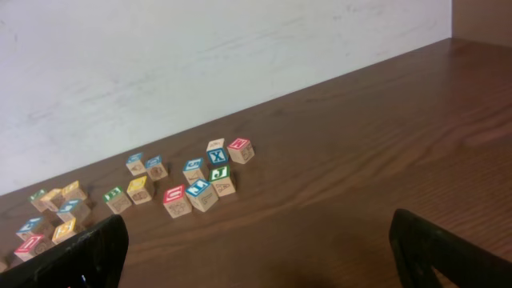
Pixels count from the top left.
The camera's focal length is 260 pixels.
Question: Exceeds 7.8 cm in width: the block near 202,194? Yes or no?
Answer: no

